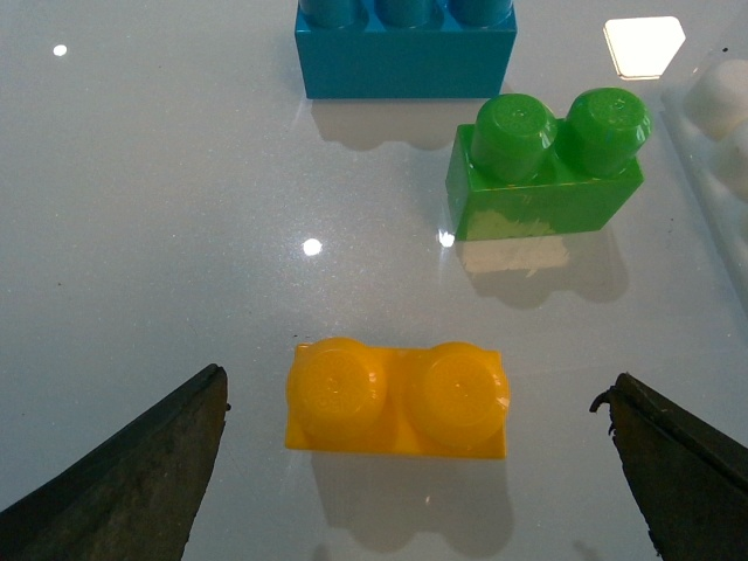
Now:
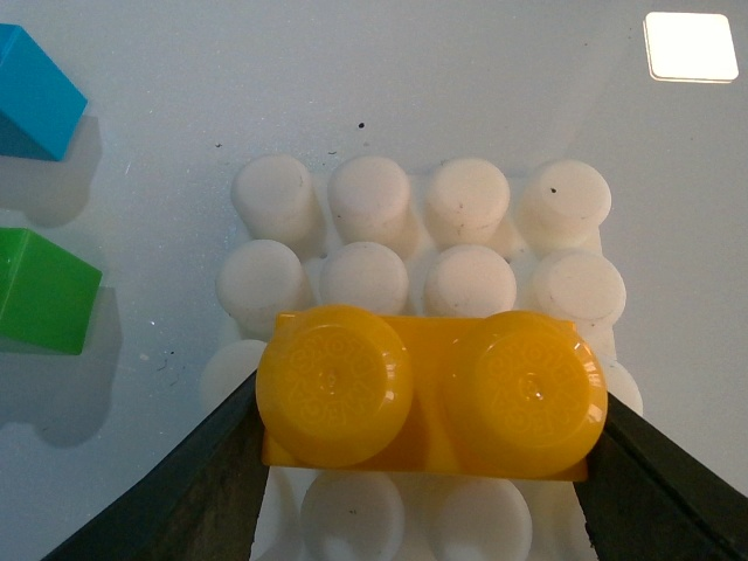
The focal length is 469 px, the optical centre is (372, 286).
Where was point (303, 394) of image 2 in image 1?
moved
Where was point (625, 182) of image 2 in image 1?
out of view
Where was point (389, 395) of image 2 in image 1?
moved
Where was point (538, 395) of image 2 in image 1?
moved
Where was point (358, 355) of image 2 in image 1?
moved
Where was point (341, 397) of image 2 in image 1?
moved
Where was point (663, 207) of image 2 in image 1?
out of view
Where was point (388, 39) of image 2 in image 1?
out of view
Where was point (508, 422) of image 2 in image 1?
moved
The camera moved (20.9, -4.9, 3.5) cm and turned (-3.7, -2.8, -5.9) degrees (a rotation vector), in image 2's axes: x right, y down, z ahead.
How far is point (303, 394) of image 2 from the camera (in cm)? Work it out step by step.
In image 1: it moved, so can't triangulate
Depth ≈ 7.2 cm
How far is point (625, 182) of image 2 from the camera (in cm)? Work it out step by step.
In image 1: out of view, so can't triangulate
Depth ≈ 17.5 cm
